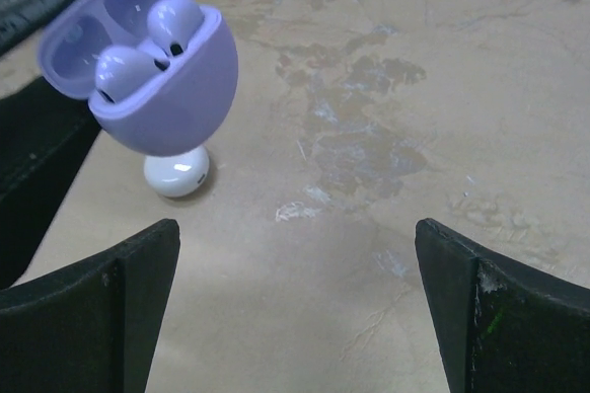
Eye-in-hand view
how far forward must the claw go to be level with the small white rounded case at column 176, row 173
[A] 2.7 in
[B] 10.8 in
[C] 4.3 in
[D] 6.8 in
[C] 4.3 in
I need the approach-axis distance from the fingertips to the lilac case at column 172, row 89.
0.3 in.
Where does the lilac case at column 172, row 89 sit, left or right, with respect to the gripper?
[A] right
[B] left
[B] left
what's the side-to-side gap from the fingers to the small white rounded case at column 176, row 173
[A] left by 3.5 in
[B] right by 3.5 in
[A] left by 3.5 in
